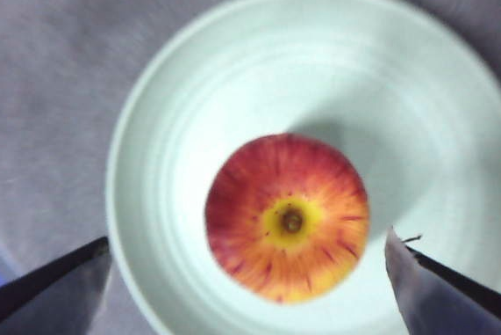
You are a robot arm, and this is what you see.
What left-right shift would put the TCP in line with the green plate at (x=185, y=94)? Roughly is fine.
left 4 centimeters
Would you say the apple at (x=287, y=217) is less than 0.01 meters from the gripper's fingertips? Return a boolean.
false
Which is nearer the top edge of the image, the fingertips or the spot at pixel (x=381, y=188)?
the spot at pixel (x=381, y=188)
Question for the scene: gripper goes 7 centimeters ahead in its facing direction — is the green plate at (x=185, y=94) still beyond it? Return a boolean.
true
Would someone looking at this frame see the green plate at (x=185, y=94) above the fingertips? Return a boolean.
true
